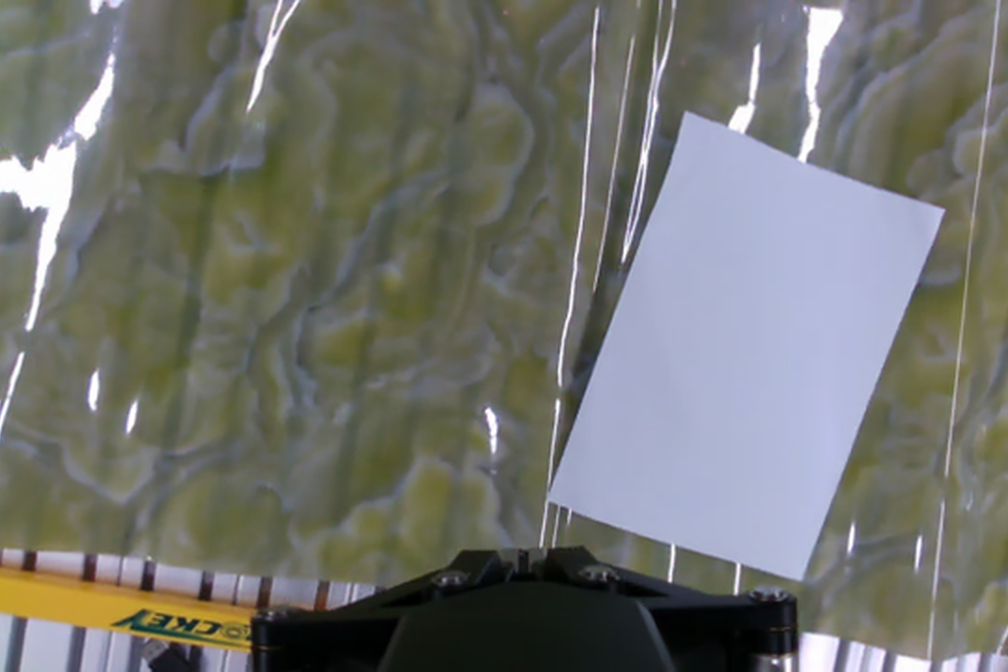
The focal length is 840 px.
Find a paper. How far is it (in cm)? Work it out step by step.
Position in the image: (781, 254)
Edge pixels: (677, 543), (813, 167)
Apparent size = sqrt((813 - 677)**2 + (543 - 167)**2) = 400 px
Real size ~ 29.7 cm
Distance from the camera = focal length * real size / apparent size = 840 * 29.7 / 400 = 62.4 cm
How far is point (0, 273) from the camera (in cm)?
56.4
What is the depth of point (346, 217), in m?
0.588
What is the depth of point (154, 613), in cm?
58.3
